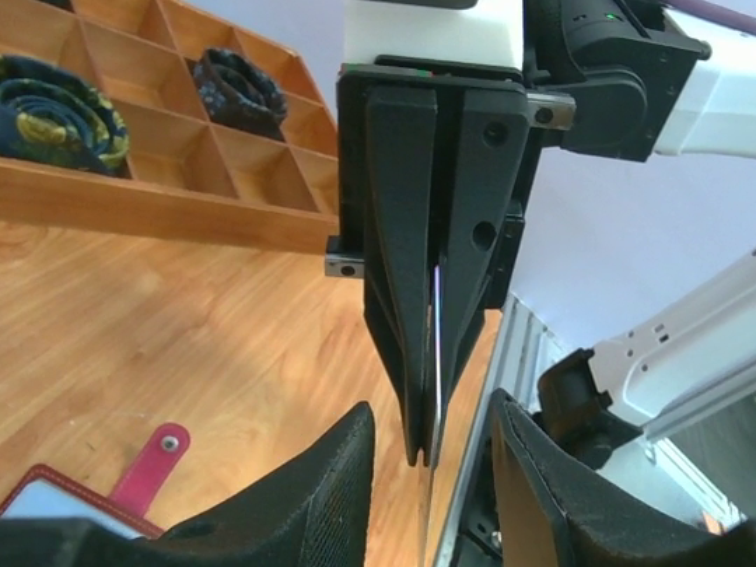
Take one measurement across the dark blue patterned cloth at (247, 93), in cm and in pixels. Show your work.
Real size ~ 8.0 cm
Edges: (194, 77), (286, 105)
Size in the image = sqrt((286 - 194)**2 + (105 - 77)**2) = 96 px
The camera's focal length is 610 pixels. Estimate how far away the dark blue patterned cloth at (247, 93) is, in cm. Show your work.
Depth = focal length * real size / size in the image = 610 * 8.0 / 96 = 50.8 cm
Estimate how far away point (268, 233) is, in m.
0.513
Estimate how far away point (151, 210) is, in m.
0.427
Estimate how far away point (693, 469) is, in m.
0.949
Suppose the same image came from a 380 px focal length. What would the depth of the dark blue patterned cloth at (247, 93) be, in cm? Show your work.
Depth = focal length * real size / size in the image = 380 * 8.0 / 96 = 31.7 cm
